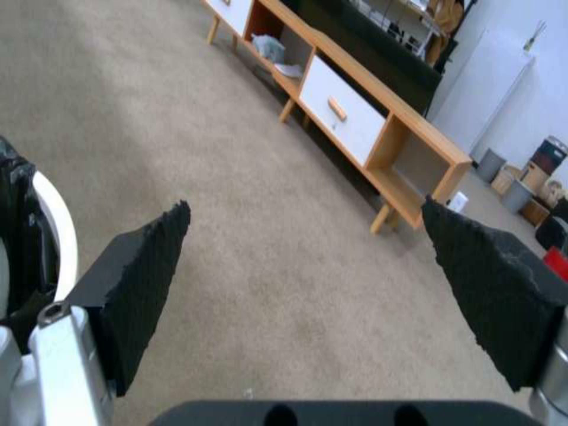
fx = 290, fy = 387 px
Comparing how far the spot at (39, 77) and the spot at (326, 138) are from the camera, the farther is the spot at (326, 138).
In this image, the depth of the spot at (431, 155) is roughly 1.35 metres.
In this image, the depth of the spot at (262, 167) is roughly 1.23 metres.
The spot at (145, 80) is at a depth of 1.25 metres.
